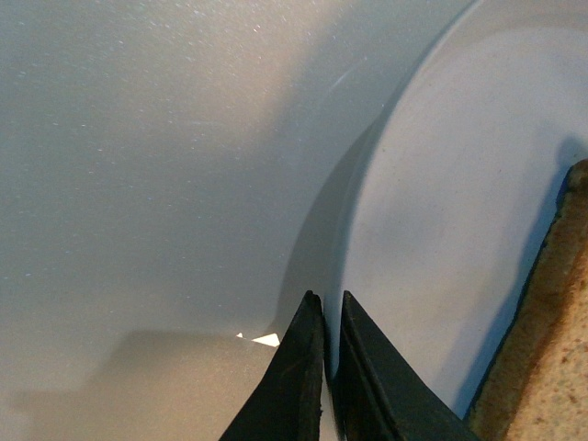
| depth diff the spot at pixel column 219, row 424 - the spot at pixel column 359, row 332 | 4.8 centimetres. |
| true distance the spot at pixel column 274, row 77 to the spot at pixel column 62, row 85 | 6.1 centimetres. |
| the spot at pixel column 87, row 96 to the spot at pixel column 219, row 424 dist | 11.5 centimetres. |
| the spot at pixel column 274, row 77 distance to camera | 11.6 centimetres. |
